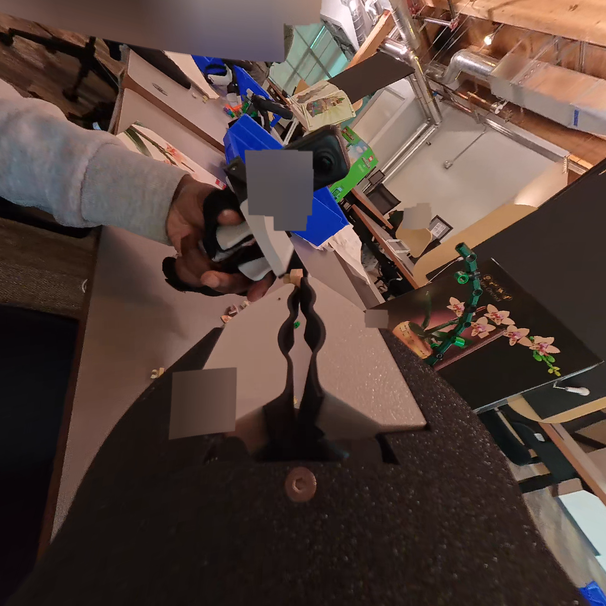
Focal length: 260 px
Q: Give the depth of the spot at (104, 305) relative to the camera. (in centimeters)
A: 21.4 cm, roughly.
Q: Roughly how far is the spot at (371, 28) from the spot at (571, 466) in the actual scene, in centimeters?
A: Around 676.6 cm, point to point.
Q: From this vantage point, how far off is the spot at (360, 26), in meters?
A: The camera is 4.831 m from the spot at (360, 26).
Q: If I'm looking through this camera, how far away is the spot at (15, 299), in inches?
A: Roughly 30.8 in from the viewpoint.
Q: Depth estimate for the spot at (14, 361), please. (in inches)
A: Its depth is about 9.9 in.
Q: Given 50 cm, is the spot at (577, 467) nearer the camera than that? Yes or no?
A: no
